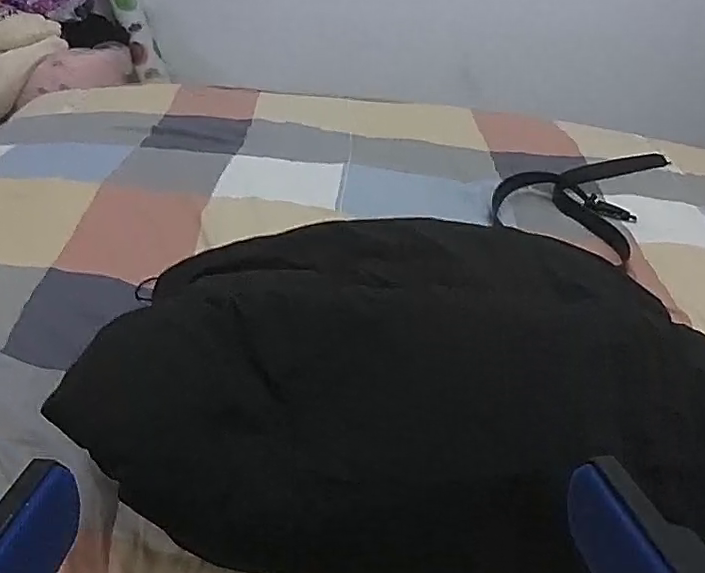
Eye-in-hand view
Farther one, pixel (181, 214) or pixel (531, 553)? Pixel (181, 214).
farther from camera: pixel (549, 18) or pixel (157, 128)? Pixel (549, 18) is the more distant one.
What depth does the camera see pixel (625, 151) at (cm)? It's about 114.9 centimeters away.
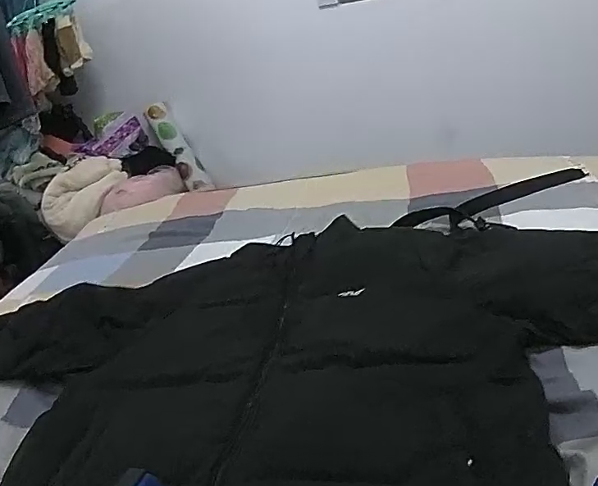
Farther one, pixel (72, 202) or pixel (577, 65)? Pixel (72, 202).
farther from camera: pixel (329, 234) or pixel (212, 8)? Pixel (212, 8) is the more distant one.
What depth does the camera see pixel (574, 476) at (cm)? It's about 32.8 centimeters away.
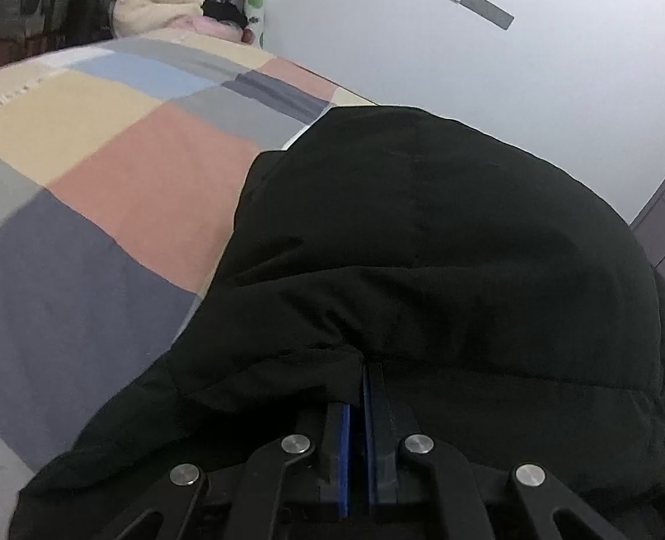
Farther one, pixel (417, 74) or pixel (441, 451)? Pixel (417, 74).
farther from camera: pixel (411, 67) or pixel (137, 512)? Pixel (411, 67) is the more distant one.
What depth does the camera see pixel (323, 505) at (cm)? It's about 6.1 centimeters away.
